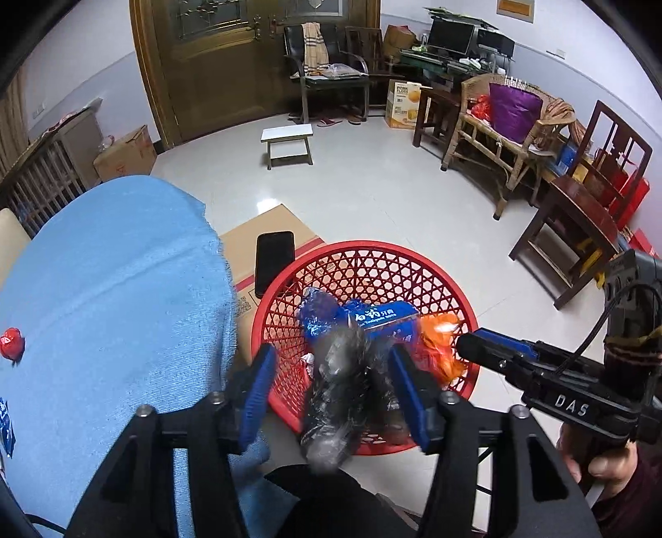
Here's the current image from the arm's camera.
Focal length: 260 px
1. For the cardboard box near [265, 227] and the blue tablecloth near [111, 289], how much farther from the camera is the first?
About 0.9 ft.
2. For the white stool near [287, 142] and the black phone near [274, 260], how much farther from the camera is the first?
About 2.9 ft.
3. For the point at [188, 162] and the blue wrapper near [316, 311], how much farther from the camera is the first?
About 4.2 ft.
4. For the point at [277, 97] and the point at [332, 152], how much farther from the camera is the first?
About 1.3 ft.
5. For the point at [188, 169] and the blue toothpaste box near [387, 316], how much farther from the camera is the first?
About 4.0 ft.
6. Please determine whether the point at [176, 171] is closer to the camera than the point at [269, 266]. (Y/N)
N.
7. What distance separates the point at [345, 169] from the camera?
About 4.5 ft.
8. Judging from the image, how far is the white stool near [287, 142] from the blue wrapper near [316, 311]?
About 4.4 ft.
